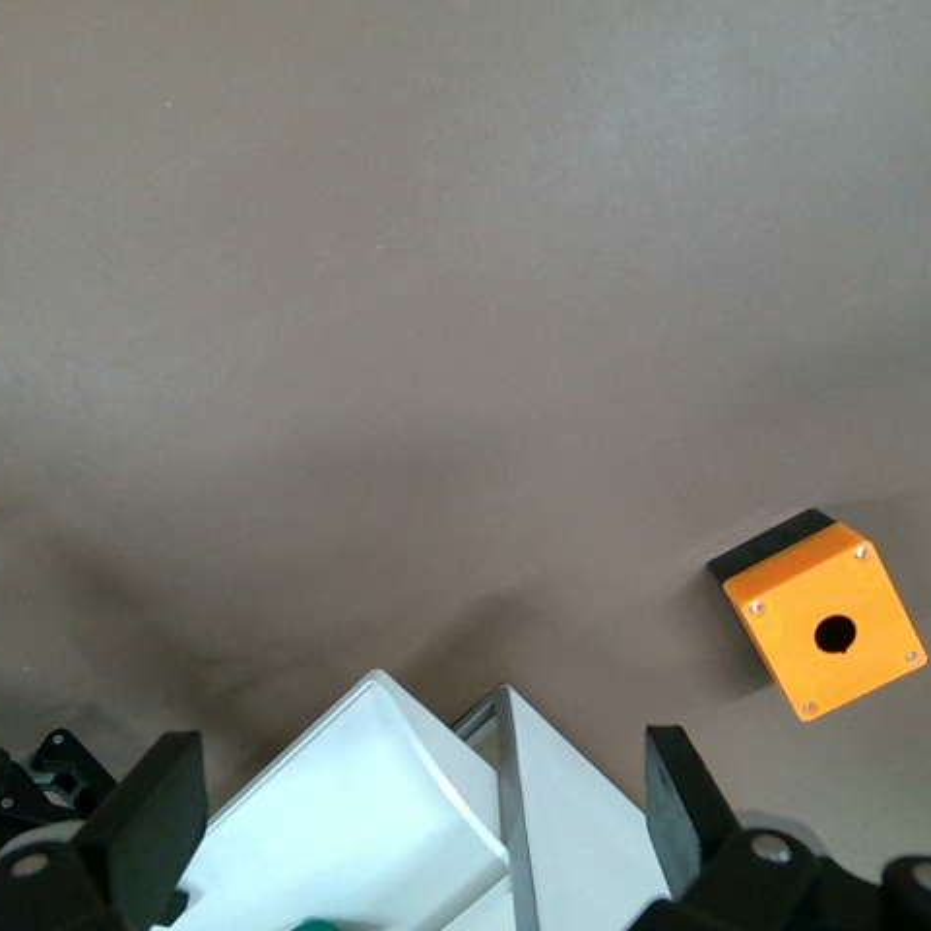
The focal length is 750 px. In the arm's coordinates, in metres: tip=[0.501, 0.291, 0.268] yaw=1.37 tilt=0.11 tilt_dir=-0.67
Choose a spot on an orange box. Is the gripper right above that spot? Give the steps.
Orange box: at (819, 615)
Where the gripper would land: (473, 471)
Error right in the image ≈ 0.177 m
Error up in the image ≈ -0.062 m
Image right, in the arm's axes = (cos(yaw), sin(yaw)) = (cos(1.37), sin(1.37)) = (0.199, 0.980)
Image up, in the arm's axes = (-sin(yaw), cos(yaw)) = (-0.980, 0.199)
Move = error right × image right + error up × image up = 0.177 × (0.199, 0.980) + (-0.062) × (-0.980, 0.199) = (0.096, 0.161) m
Target = tip + move = (0.501, 0.291) + (0.096, 0.161) = (0.597, 0.452) m
Distance to move = √(0.096² + 0.161²) = 0.187 m
Lined up (within 0.02 m)? 0.187 ≥ 0.02, so no
